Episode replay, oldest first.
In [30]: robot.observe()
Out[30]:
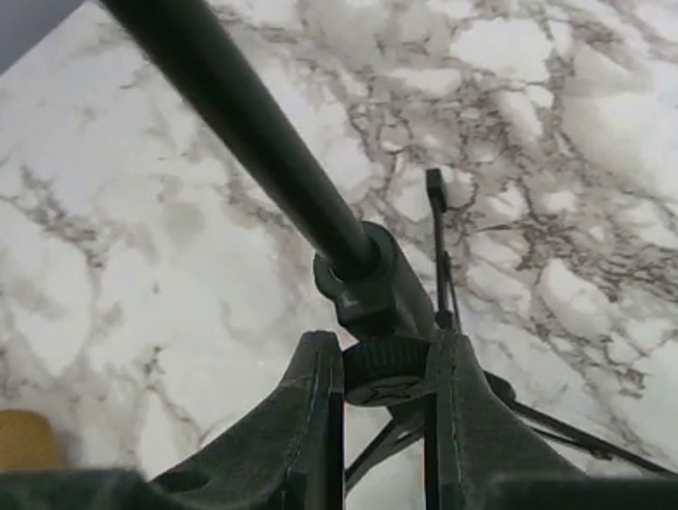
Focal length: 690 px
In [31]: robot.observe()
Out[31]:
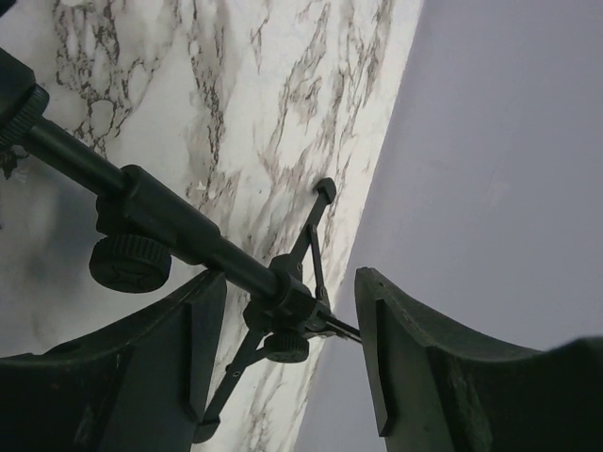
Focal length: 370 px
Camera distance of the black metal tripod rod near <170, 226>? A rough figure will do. 118mm, roughly.
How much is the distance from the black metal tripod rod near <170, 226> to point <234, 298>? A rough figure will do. The distance is about 121mm.
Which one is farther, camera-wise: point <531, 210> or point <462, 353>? Point <531, 210> is deeper.
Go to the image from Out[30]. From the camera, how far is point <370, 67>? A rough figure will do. Estimated at 376mm.
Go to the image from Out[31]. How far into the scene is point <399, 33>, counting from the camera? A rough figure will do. Maybe 325mm.
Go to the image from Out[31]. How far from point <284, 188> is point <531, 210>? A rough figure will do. Close to 235mm.
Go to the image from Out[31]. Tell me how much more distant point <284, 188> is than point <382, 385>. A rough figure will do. 137mm, approximately.
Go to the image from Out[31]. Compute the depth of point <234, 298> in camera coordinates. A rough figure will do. The depth is 231mm.
